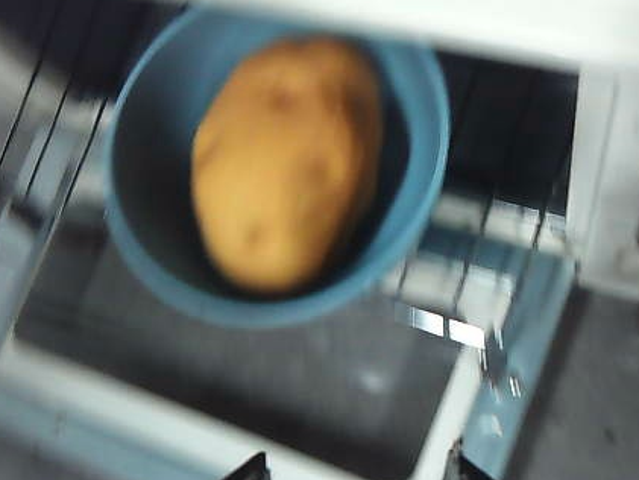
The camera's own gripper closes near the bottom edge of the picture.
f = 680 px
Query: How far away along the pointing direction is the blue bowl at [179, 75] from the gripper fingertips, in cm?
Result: 15.2 cm.
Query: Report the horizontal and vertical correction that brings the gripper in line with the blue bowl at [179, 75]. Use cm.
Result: Left: 6.4 cm and up: 7.1 cm.
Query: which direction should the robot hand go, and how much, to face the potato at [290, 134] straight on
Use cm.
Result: Left: 2.1 cm and up: 5.4 cm.
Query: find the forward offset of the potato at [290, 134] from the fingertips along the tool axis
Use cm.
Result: 11.1 cm.
